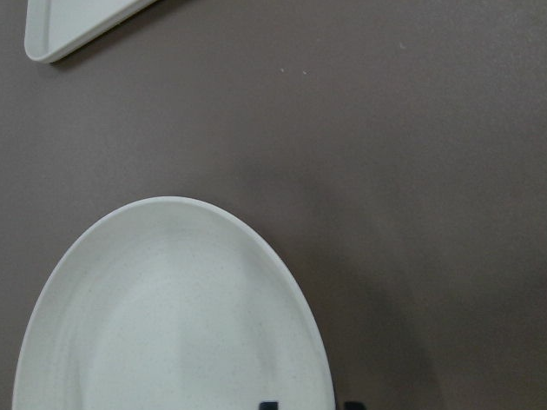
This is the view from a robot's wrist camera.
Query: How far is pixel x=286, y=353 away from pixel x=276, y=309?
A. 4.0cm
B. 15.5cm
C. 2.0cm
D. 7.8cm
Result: C
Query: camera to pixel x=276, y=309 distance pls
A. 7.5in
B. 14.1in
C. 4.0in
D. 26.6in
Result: A
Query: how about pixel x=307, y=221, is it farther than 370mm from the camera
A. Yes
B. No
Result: B
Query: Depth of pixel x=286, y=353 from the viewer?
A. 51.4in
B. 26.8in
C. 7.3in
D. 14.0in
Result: C
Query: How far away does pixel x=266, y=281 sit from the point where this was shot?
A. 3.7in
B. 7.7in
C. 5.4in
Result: B
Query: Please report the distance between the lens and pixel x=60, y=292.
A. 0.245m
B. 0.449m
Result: A
